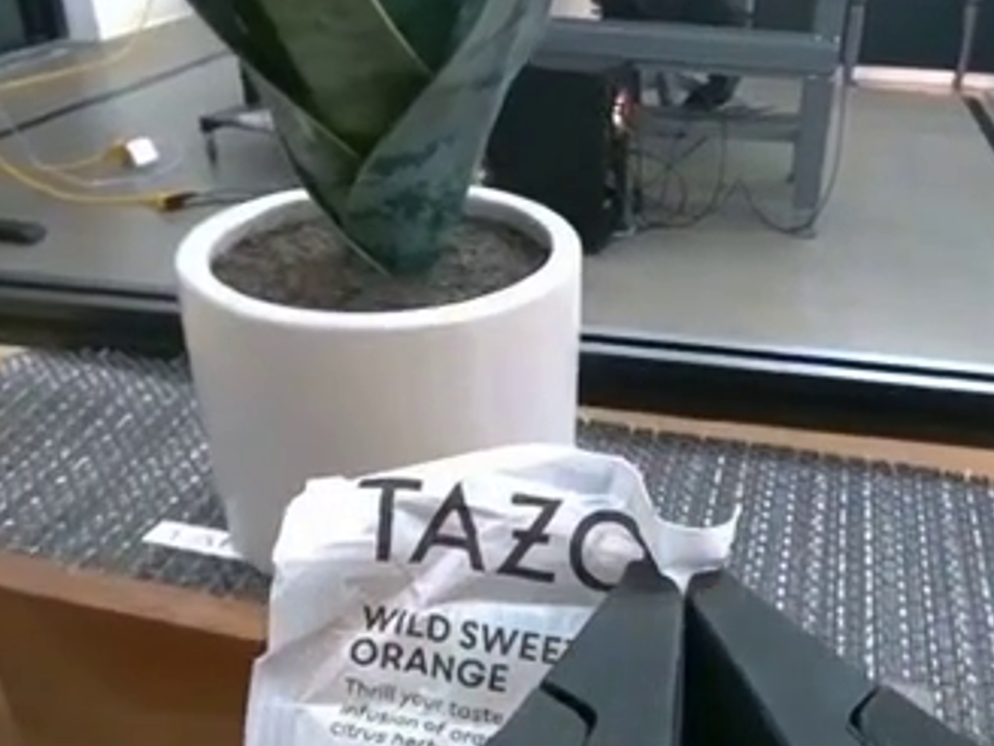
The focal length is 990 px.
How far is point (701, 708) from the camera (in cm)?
8.7
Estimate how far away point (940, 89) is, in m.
4.163
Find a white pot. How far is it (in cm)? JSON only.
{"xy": [346, 395], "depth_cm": 20.9}
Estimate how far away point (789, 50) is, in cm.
280.9
